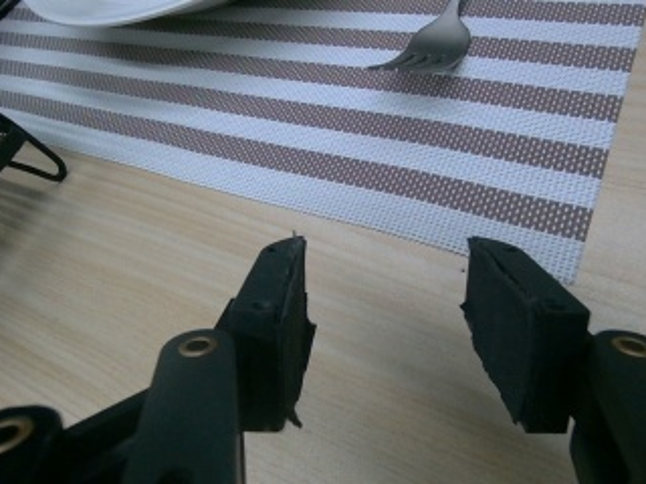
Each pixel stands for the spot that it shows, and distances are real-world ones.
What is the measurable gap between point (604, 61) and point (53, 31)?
0.307 meters

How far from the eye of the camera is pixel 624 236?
0.393 ft

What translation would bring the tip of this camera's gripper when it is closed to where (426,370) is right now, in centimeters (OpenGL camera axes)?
(1.4, -2.9, -1.0)

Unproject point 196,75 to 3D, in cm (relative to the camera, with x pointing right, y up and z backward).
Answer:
(-6.1, 8.1, -21.6)

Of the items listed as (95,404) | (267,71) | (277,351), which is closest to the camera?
(277,351)

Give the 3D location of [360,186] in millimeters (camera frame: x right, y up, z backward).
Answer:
(14, 20, -156)

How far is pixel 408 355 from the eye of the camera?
4.90 inches

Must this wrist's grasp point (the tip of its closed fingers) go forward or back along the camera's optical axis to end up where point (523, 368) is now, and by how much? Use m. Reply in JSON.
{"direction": "back", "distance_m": 0.040}

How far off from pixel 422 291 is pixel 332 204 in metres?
0.046

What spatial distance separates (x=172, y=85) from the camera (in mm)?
218

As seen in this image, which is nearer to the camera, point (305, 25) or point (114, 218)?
point (114, 218)

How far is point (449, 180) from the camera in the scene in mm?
146

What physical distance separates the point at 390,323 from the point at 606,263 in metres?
0.063

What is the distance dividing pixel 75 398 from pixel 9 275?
73 millimetres

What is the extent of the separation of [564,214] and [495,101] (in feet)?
0.167

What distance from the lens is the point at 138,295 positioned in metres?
0.165

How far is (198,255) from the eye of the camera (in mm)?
165

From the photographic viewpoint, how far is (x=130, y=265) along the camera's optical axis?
17.3cm

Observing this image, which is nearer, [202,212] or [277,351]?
[277,351]

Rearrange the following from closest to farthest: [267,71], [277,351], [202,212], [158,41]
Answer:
1. [277,351]
2. [202,212]
3. [267,71]
4. [158,41]

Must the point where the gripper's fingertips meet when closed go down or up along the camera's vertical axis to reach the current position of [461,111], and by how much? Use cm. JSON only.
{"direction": "up", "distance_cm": 5.4}

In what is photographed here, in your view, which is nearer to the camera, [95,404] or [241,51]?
[95,404]

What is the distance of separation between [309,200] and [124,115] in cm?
11.8

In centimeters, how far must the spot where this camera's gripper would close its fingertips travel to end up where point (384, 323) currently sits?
2.7

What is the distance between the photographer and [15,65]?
0.276 m

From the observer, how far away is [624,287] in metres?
0.114

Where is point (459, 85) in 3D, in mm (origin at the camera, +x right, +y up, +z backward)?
(52, 59, -163)
